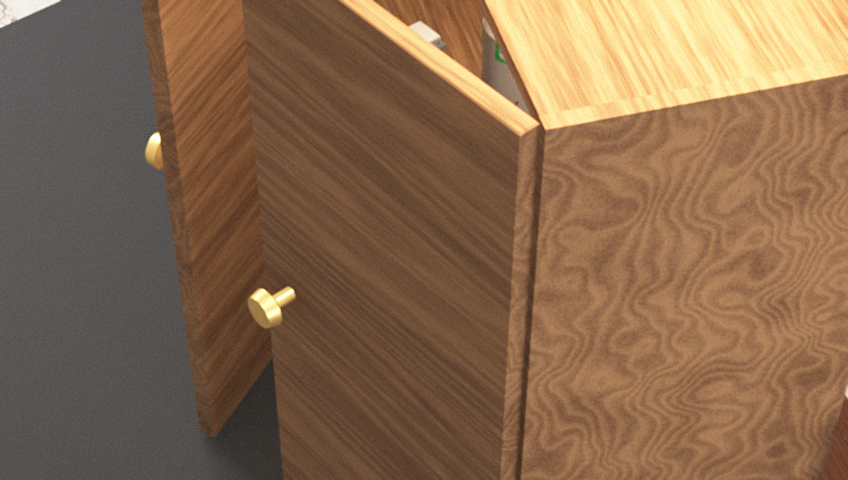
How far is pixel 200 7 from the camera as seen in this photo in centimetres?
124.4

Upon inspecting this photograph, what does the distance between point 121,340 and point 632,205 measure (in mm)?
734

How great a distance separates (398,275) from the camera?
1.103m

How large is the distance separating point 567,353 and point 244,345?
51.3cm

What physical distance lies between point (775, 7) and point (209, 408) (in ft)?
2.217

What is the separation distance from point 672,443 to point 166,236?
26.77 inches

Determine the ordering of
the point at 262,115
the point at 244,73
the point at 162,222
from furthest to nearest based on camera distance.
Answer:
the point at 162,222
the point at 244,73
the point at 262,115

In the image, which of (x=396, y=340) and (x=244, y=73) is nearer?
(x=396, y=340)

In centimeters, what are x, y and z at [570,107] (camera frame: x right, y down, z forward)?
(7.5, -6.8, 93.5)

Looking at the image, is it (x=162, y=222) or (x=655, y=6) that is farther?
(x=162, y=222)

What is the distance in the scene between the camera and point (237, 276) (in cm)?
145.4

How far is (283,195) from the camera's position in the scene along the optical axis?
1.175 metres

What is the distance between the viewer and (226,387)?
150.9 cm

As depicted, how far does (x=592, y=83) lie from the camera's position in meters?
0.948

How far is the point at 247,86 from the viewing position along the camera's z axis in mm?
1355

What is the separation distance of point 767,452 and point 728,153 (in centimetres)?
29.3

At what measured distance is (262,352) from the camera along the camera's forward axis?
1.557 meters

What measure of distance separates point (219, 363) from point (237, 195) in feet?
0.513

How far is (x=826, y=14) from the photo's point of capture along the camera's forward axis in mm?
988

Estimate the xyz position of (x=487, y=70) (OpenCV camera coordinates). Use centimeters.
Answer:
(4.5, -12.0, 128.2)

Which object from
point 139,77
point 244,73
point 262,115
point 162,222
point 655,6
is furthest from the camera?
point 139,77

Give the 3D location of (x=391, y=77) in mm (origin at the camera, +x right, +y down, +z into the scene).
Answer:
(-18, -89, 993)

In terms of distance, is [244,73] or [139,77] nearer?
[244,73]
